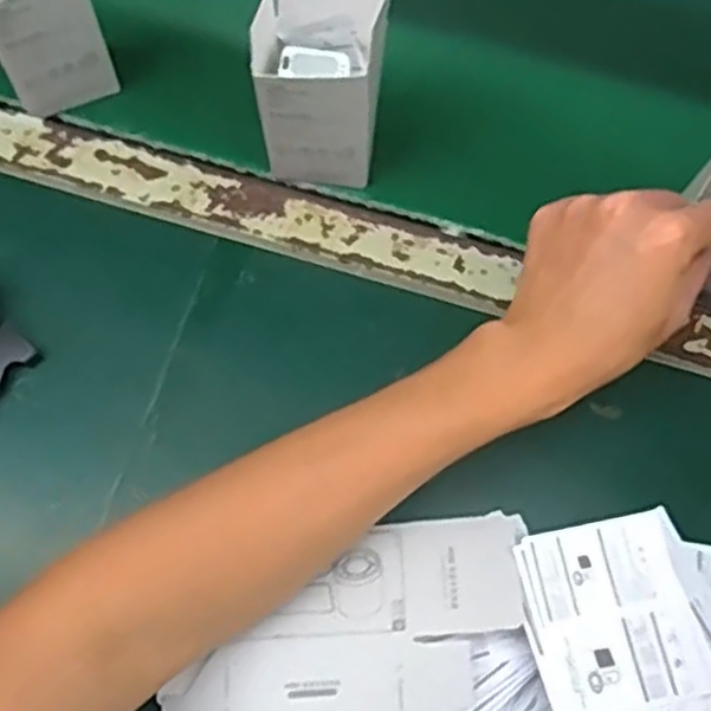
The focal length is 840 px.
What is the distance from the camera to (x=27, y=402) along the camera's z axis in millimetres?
488

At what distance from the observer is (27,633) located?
1.126 ft

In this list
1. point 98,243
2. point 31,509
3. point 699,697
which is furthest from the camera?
point 98,243

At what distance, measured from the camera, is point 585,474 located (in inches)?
18.85

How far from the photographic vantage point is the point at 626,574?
41.5 centimetres

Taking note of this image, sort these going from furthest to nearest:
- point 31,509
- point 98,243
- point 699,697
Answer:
point 98,243
point 31,509
point 699,697

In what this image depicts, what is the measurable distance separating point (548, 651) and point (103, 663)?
208 millimetres

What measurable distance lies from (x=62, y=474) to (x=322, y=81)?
264 mm

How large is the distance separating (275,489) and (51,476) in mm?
166

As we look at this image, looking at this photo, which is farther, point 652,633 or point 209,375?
point 209,375

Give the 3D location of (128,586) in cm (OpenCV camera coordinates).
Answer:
(-9.7, 10.0, 35.8)

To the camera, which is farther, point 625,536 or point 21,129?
point 21,129

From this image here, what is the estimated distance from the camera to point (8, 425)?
0.485 metres

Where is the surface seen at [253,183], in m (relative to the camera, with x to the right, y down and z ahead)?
(-0.065, -0.109, 0.550)

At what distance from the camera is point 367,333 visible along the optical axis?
0.519 meters

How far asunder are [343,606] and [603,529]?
0.138 m

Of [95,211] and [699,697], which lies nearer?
[699,697]

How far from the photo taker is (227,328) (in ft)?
1.670

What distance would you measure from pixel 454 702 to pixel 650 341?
0.662 feet

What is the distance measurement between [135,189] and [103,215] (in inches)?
1.05

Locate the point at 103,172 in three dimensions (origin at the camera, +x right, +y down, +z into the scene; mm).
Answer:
(-159, -115, 544)

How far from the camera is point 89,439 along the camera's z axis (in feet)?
1.576

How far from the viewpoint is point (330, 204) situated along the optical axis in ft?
1.781
